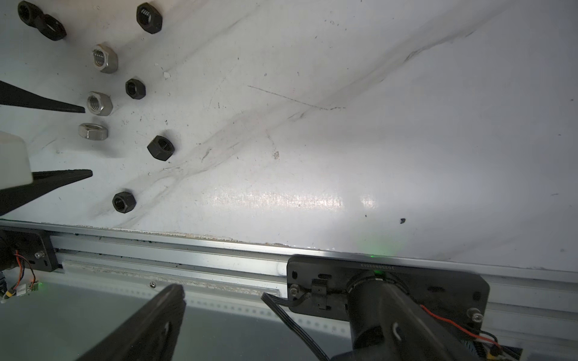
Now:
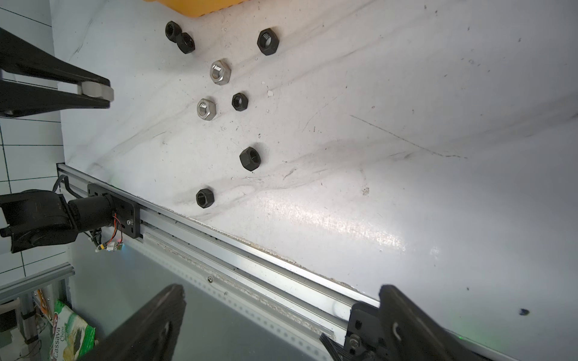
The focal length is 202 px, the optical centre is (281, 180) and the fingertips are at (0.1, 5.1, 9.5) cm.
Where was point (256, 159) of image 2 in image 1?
[169, 147]
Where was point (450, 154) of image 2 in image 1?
[333, 106]
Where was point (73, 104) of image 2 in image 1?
out of view
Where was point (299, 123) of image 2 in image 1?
[203, 101]
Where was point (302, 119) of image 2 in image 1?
[205, 97]
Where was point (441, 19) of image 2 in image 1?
out of view
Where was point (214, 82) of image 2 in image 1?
[100, 70]
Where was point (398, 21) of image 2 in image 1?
out of view
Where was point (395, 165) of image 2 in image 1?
[294, 125]
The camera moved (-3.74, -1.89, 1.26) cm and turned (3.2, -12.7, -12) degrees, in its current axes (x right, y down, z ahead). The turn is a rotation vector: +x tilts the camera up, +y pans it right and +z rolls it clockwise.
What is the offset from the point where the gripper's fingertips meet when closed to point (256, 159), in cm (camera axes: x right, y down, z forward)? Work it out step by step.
Same point in image 1: (169, 147)
Lens distortion: small
Without the rotation = (169, 147) rotated by (-3.2, 12.7, 12) degrees = (229, 145)
Shift in x = 229 - 256 = -27 px
Pixels from centre = 229 - 281 = -52 px
Depth = (focal length · move right - pixels from centre · move ahead) / shift = (202 · (-3.74) - (-52) · 1.26) / (-27) = (-755.48 - (-65.52)) / (-27) = -689.96 / (-27) = 25.6 cm
Right of the camera ≈ -3.1 cm
Down from the camera ≈ -2.5 cm
From the fingertips = (right, down, depth) - fingertips = (-3.1, -2.5, 25.6) - (0.1, 5.1, 9.5) = (-3.2, -7.6, 16.1) cm
Is that point where the fingertips would close? no
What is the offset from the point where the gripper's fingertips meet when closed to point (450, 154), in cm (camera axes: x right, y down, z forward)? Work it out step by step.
Same point in image 1: (333, 106)
Lens distortion: small
Without the rotation = (333, 106) rotated by (-3.2, 12.7, 12) degrees = (398, 130)
Shift in x = 398 - 450 = -52 px
Pixels from centre = 398 - 281 = 117 px
Depth = (focal length · move right - pixels from centre · move ahead) / shift = (202 · (-3.74) - 117 · 1.26) / (-52) = (-755.48 - 147.42) / (-52) = -902.9 / (-52) = 17.4 cm
Right of the camera = (x - centre x) · depth / focal length = (450 - 281) · 17.4 / 202 = 14.6 cm
Down from the camera = (y - centre y) · depth / focal length = (154 - 180) · 17.4 / 202 = -2.2 cm
From the fingertips = (right, down, depth) - fingertips = (14.6, -2.2, 17.4) - (0.1, 5.1, 9.5) = (14.5, -7.3, 7.9) cm
Is that point where the fingertips would close? no
